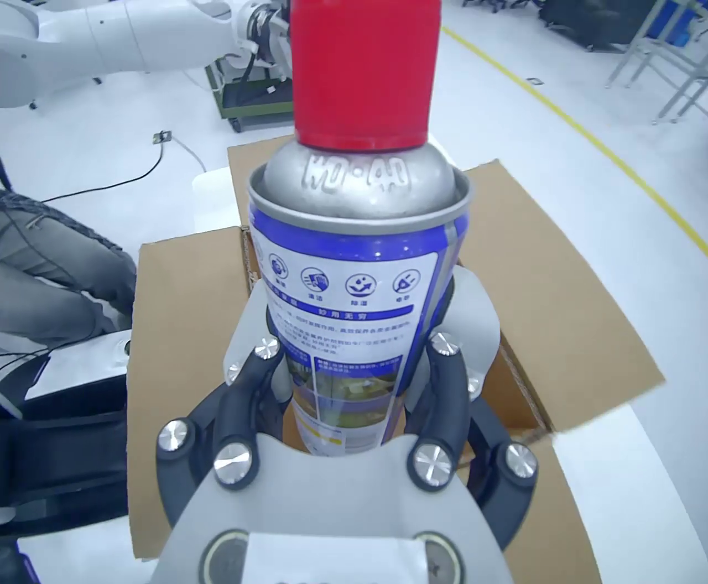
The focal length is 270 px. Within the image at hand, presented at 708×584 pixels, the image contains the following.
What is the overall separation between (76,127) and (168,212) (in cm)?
125.3

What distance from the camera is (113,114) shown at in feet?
5.46

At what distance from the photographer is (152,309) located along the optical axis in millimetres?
265

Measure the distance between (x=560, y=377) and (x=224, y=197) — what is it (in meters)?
0.64

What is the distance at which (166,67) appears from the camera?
1.129 ft

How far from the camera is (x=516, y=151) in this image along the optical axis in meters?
1.72

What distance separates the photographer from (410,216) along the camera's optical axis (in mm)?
59

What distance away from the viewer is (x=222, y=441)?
6.2 cm

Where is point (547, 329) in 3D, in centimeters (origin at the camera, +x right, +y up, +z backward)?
(19.5, -4.5, -25.2)

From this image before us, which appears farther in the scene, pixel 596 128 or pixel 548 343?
pixel 596 128

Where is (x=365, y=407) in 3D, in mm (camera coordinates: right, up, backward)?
(6, -47, -98)

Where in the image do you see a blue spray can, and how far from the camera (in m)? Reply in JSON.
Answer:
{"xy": [360, 260], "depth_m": 0.059}

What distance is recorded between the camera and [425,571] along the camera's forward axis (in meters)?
0.04

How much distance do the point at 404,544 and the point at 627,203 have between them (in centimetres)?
233.8

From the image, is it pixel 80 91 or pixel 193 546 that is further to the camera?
pixel 80 91

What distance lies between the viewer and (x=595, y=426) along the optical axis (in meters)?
0.36

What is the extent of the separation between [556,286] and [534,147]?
205.5 centimetres

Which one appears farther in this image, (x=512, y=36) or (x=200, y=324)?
(x=512, y=36)
